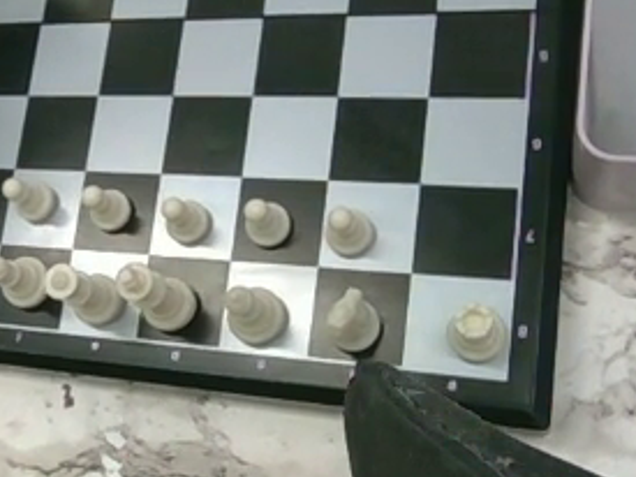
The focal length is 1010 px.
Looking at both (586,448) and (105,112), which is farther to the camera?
(105,112)

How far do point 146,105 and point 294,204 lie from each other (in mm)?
72

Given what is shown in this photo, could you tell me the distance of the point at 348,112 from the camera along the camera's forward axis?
370mm

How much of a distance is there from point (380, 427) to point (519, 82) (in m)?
0.248

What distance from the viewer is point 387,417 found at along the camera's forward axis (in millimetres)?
131

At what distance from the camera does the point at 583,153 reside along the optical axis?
1.079 ft

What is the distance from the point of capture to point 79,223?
1.240 feet

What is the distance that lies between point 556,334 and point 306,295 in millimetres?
80

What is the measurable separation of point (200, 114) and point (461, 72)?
0.094 meters

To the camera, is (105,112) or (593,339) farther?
(105,112)

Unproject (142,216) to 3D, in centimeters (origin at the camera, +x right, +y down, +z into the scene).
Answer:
(-6.7, -0.8, 37.4)

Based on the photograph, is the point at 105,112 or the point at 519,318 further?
the point at 105,112

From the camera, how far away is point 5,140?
1.292 feet

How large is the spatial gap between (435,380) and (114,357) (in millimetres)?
113

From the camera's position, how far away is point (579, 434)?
34.5 centimetres

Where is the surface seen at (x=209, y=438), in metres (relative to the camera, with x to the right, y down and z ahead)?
(-0.040, 0.073, 0.365)

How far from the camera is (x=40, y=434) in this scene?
376mm

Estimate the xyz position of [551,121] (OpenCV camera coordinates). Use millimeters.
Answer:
(74, -38, 357)

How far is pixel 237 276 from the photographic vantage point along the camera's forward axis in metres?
0.361

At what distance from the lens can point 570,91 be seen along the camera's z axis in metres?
0.359

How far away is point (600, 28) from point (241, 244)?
14.4 cm
